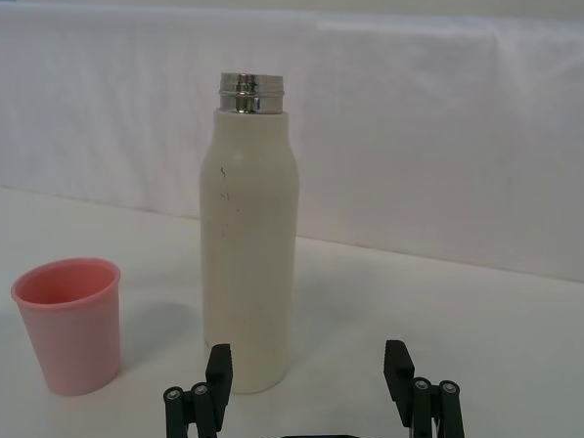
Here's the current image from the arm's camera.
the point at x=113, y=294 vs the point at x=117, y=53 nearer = the point at x=113, y=294
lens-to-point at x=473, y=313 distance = 40.6 cm
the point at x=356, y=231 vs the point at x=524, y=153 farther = the point at x=356, y=231
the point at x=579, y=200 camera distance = 45.5 cm
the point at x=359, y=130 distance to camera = 49.3 cm
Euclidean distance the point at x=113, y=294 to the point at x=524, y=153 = 45.9 cm
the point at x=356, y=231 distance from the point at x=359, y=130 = 14.0 cm
